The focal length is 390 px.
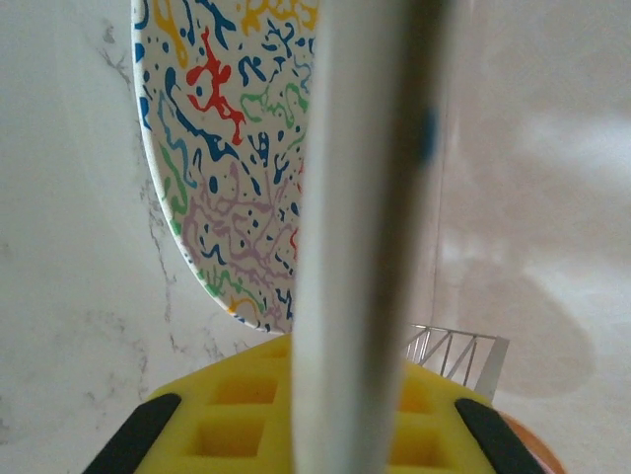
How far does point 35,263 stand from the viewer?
102mm

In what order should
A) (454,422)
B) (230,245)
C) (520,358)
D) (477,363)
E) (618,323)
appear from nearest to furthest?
(454,422) → (230,245) → (618,323) → (520,358) → (477,363)

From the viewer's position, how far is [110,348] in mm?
128

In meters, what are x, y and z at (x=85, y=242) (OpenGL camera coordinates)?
(-0.067, -0.002, -0.112)

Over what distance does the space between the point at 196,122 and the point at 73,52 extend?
0.035 metres

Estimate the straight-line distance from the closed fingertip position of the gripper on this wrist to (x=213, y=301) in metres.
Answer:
0.083

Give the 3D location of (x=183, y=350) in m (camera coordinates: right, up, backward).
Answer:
(-0.053, -0.047, -0.158)

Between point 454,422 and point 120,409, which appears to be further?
point 120,409

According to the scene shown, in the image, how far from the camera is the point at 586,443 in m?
0.596

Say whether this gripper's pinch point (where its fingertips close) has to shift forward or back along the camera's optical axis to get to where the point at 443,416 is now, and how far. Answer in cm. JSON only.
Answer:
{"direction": "back", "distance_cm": 3.6}

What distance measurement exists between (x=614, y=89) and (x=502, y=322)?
0.331 meters

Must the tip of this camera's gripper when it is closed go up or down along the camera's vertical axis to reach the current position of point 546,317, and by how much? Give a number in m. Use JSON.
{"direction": "down", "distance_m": 0.076}

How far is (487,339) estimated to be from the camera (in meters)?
0.572

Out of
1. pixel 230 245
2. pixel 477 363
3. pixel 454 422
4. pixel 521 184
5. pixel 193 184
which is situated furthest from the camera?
pixel 477 363

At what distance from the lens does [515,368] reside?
1.911 ft

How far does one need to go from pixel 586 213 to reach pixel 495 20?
8.30 inches

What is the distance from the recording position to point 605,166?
353 mm

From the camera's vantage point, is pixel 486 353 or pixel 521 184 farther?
pixel 486 353

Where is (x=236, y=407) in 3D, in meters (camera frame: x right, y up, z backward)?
(-0.012, -0.027, -0.061)

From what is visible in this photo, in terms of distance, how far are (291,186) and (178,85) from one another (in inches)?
2.83

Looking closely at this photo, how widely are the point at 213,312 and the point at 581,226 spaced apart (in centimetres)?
39.8

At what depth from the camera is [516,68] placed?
345 mm

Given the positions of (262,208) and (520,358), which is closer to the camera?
(262,208)

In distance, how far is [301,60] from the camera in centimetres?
15.5

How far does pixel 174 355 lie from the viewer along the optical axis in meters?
0.154

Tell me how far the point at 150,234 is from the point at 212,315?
0.052 meters

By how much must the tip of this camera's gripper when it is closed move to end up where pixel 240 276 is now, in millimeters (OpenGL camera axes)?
(-30, 14, -56)
